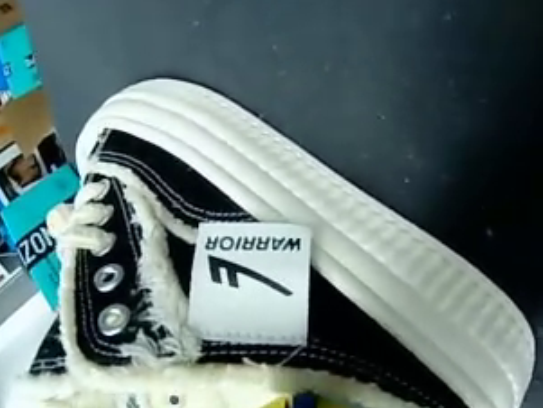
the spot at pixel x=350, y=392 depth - 0.088 meters
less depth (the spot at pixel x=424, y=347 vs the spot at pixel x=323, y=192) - The spot at pixel x=424, y=347
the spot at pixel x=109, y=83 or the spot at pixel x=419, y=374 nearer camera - The spot at pixel x=419, y=374
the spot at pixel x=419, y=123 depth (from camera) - 0.096 meters
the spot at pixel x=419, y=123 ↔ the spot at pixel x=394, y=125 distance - 0.009 meters
